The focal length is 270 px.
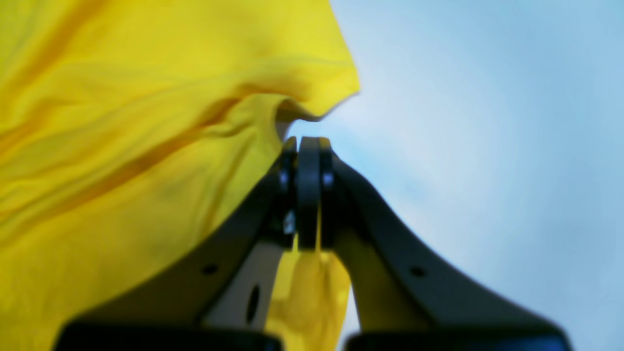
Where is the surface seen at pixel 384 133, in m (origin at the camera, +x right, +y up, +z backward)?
(0.052, 0.031, -0.193)

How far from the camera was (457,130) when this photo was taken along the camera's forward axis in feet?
0.626

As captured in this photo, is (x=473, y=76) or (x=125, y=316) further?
(x=473, y=76)

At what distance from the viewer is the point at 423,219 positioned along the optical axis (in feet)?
0.625

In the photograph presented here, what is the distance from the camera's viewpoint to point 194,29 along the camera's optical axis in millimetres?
181

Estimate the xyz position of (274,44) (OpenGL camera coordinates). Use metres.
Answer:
(-0.026, 0.089, -0.180)

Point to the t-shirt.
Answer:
(122, 146)

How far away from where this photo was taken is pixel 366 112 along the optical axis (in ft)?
0.637

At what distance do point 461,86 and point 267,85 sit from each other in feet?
0.452

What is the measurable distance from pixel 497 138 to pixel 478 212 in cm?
5.4

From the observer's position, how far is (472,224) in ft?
0.619

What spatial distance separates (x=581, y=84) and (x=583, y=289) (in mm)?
144

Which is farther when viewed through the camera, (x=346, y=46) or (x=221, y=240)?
(x=346, y=46)

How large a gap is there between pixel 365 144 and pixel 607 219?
17.7cm

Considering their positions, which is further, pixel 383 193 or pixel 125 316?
pixel 383 193

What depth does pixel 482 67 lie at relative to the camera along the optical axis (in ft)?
0.624

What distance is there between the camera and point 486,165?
0.189 m

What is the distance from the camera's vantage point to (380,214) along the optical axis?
0.075 m
